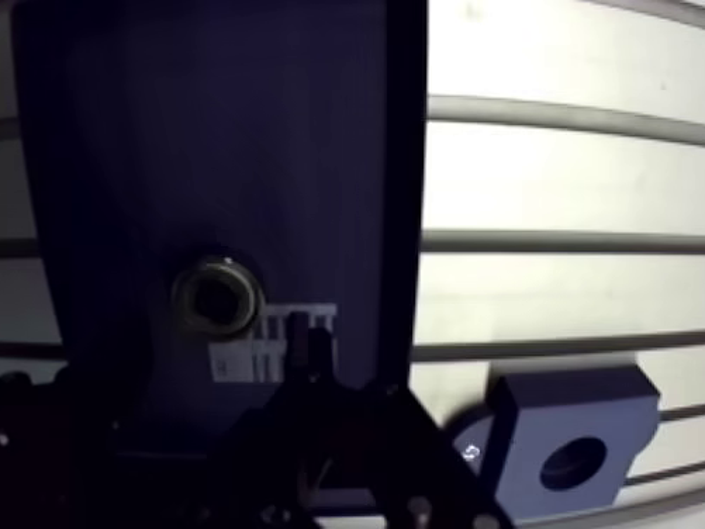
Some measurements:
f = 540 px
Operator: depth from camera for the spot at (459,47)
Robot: 0.172 m
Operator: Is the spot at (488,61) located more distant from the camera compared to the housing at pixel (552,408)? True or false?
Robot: False
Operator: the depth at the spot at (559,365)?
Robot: 0.229 m
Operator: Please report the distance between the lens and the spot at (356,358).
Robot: 0.211 m
